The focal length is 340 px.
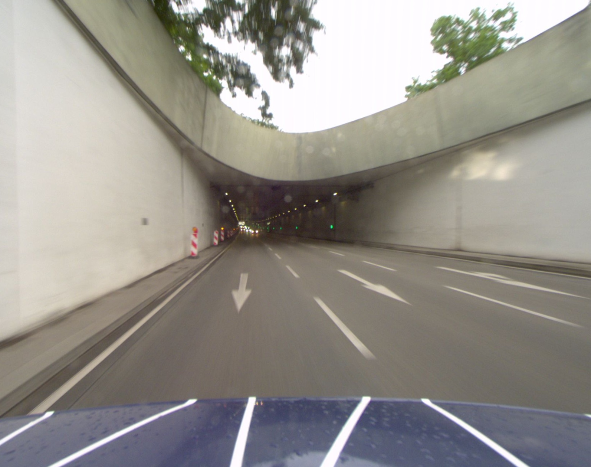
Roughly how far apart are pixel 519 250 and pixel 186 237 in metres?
13.6

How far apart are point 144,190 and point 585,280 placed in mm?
12252

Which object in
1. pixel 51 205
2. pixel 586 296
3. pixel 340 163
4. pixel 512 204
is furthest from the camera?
pixel 340 163

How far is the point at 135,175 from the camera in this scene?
8670 mm

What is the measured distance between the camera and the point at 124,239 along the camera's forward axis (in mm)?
7757

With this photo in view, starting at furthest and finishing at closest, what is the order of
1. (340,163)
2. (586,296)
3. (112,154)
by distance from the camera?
(340,163), (586,296), (112,154)

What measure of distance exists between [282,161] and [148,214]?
1659cm

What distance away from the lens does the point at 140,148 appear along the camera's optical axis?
9080mm

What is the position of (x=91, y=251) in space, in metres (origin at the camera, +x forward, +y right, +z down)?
(6.03, -3.91, 0.34)

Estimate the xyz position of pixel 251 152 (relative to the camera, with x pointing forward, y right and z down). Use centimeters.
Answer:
(2203, -298, -537)

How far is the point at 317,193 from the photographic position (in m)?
35.1

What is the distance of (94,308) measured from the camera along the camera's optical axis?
6.14m

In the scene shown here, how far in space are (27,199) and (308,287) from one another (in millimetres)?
6810

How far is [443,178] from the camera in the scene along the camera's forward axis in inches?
723

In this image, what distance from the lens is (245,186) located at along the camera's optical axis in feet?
95.1

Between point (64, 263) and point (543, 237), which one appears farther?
point (543, 237)

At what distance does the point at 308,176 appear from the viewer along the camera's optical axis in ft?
85.7

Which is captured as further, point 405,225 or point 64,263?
point 405,225

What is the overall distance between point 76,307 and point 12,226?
2.09 meters

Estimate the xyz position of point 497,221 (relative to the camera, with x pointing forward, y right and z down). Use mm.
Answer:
(14856, 8064, -506)

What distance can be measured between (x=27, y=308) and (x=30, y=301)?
106 millimetres

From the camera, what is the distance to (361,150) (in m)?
22.2

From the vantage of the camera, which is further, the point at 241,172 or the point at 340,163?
the point at 340,163
